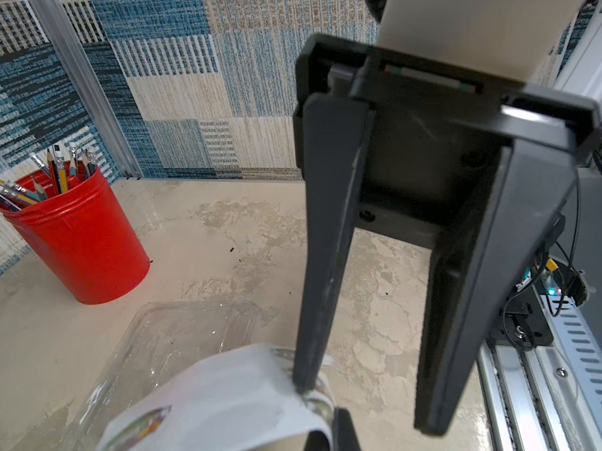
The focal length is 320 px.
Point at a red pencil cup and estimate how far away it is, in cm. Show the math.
Pixel: (76, 229)
Endpoints: (53, 196), (109, 300)
Span in pixels = sqrt((109 - 53)**2 + (300 - 196)**2) = 118 px
Physical span ~ 15.0 cm
Depth = focal length * physical span / span in pixels = 320 * 15.0 / 118 = 40.7 cm
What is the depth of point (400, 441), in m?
0.29
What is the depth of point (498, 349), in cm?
35.4
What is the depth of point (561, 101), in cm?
10.0
